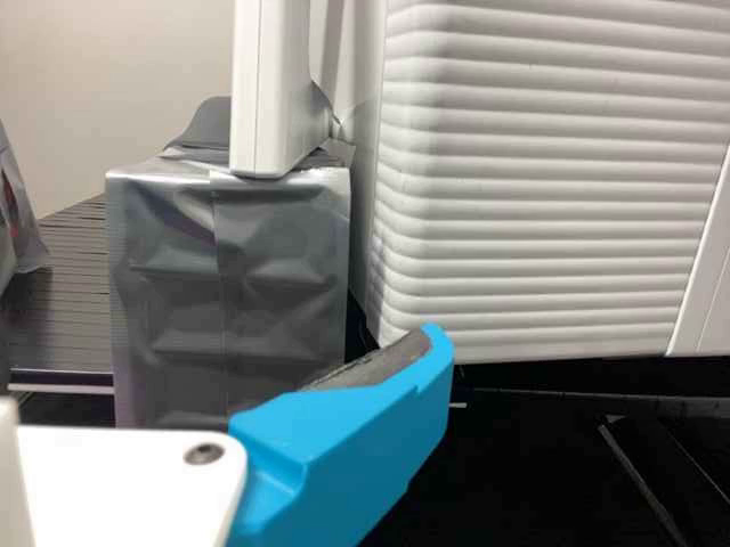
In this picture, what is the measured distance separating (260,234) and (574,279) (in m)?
0.123

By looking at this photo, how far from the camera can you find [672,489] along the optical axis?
34.7 centimetres

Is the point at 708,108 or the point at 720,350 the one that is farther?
the point at 720,350

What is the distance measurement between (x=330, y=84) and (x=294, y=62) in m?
0.125

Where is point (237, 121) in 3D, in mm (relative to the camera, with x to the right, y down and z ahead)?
(-45, -54, 175)

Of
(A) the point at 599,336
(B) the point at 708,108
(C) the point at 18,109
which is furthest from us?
(C) the point at 18,109

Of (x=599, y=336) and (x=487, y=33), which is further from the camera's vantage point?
(x=599, y=336)

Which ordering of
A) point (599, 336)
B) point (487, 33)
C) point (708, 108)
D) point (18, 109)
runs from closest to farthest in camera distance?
point (487, 33) < point (708, 108) < point (599, 336) < point (18, 109)

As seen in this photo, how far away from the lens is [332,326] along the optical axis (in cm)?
20.6

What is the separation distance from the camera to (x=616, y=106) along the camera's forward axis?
6.86 inches

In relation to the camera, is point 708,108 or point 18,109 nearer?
point 708,108

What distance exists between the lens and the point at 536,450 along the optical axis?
14.53 inches

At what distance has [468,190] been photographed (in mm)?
176

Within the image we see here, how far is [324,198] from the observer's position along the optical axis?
0.185 meters

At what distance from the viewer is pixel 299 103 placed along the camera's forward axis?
0.200 m

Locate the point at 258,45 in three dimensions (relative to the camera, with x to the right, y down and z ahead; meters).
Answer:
(-0.036, -0.078, 0.171)

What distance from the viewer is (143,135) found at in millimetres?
940

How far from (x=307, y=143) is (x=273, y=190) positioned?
5.1 centimetres

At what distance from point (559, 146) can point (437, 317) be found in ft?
0.249

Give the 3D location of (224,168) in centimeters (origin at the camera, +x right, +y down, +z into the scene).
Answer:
(-5.2, -4.0, 18.6)

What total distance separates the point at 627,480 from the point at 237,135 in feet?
1.136

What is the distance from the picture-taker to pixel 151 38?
2.879ft

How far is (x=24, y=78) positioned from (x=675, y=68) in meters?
1.082
